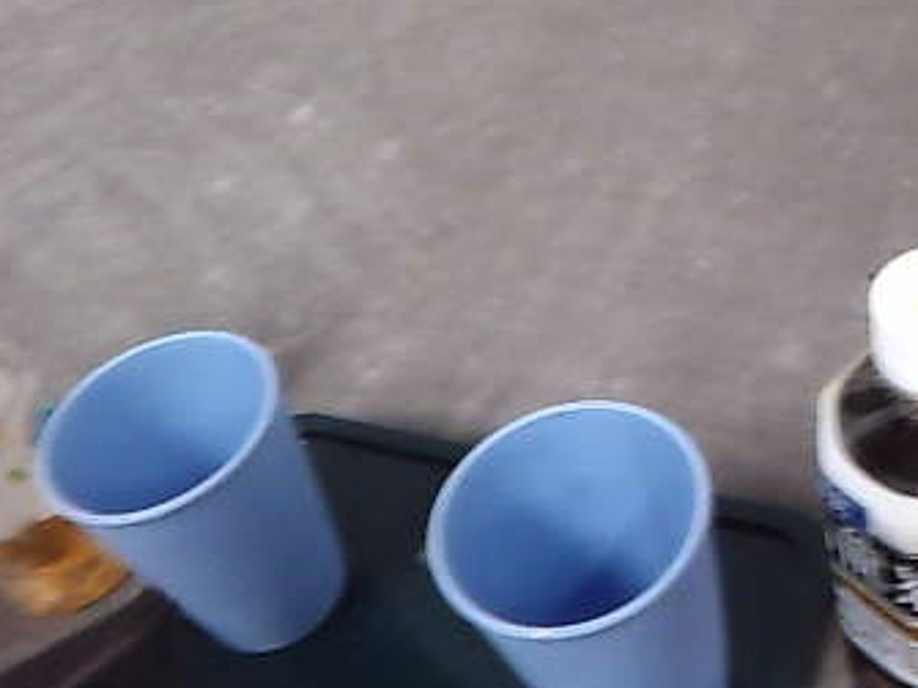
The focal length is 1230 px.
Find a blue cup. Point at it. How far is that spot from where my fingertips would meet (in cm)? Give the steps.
Where the fingertips would meet: at (612, 626), depth ≈ 12.3 cm
Blue cup: at (171, 456), depth ≈ 45.8 cm
Ahead = object depth - fingertip depth = 45.8 - 12.3 = 33.5 cm
Right of the fingertips ≈ -16.1 cm
Down from the fingertips ≈ 1.7 cm
Distance = sqrt(ahead^2 + right^2 + down^2) = sqrt(33.5^2 + (-16.1)^2 + 1.7^2) = 37.2 cm
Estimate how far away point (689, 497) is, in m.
0.359
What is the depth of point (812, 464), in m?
0.480
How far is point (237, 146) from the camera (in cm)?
71.9
